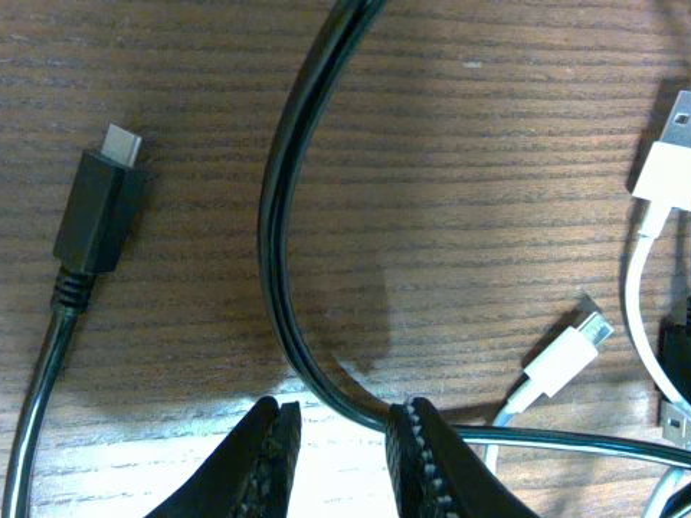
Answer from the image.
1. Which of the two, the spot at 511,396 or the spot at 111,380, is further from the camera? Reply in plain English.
Between the spot at 511,396 and the spot at 111,380, the more distant from the lens is the spot at 511,396.
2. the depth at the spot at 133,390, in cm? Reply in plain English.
The distance from the camera to the spot at 133,390 is 10.0 cm.
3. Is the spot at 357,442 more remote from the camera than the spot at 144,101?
Yes
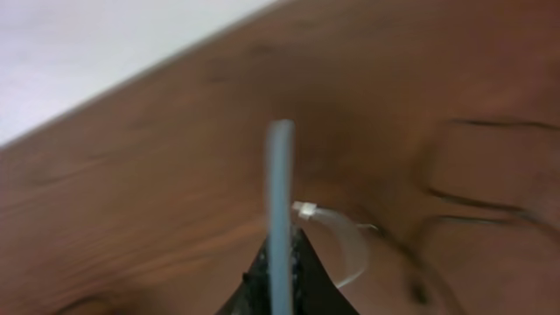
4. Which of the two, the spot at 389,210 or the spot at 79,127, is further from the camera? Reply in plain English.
Between the spot at 389,210 and the spot at 79,127, the more distant from the lens is the spot at 79,127.
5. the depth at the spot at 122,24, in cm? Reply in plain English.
The distance from the camera to the spot at 122,24 is 40.8 cm.
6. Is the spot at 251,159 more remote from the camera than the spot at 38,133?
No
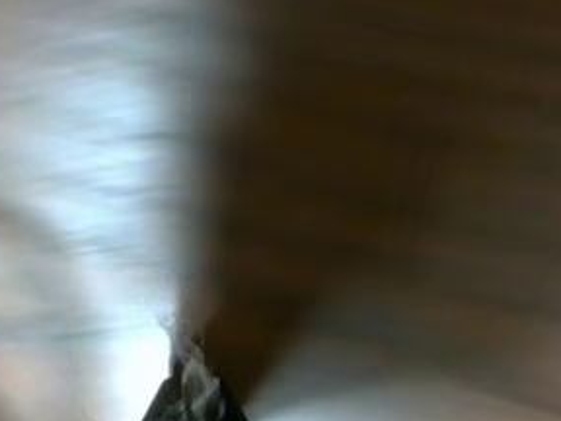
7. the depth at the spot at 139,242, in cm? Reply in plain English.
The distance from the camera to the spot at 139,242 is 8.2 cm.
